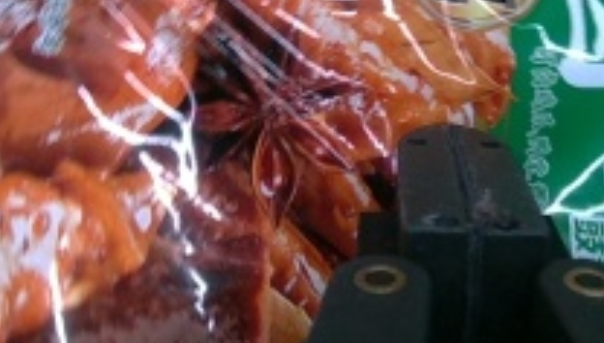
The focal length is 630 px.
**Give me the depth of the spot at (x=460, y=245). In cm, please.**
Approx. 7.2 cm

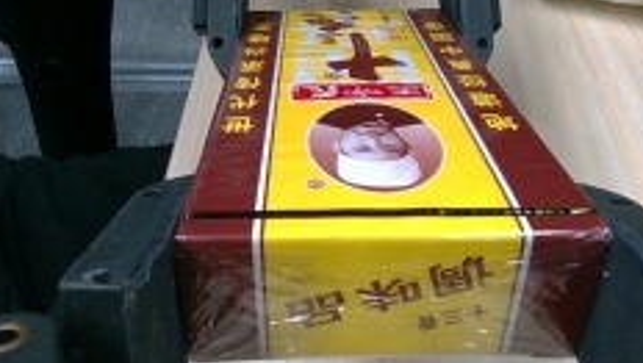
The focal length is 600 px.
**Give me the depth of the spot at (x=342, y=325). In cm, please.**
Approx. 8.0 cm

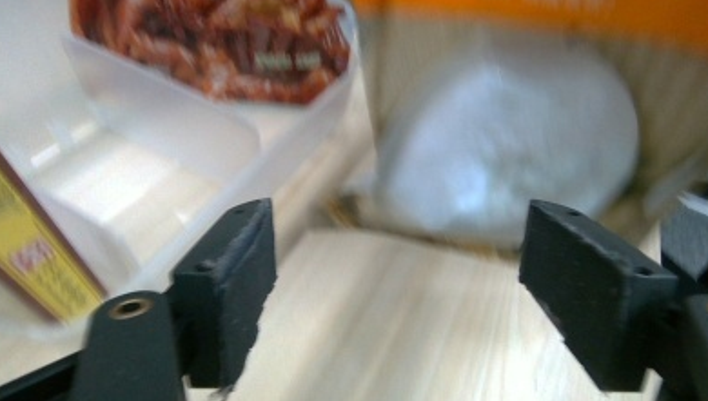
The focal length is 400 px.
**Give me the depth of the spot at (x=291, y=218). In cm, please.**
Approx. 22.9 cm

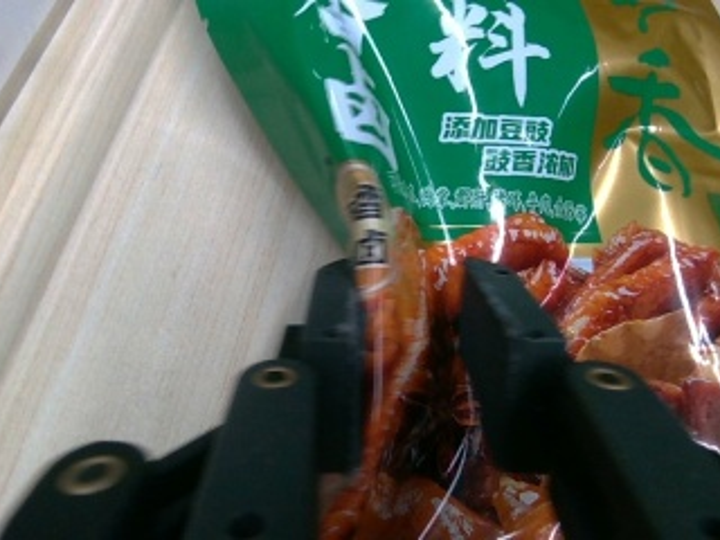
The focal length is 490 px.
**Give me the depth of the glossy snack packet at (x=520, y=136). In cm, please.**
Approx. 11.3 cm

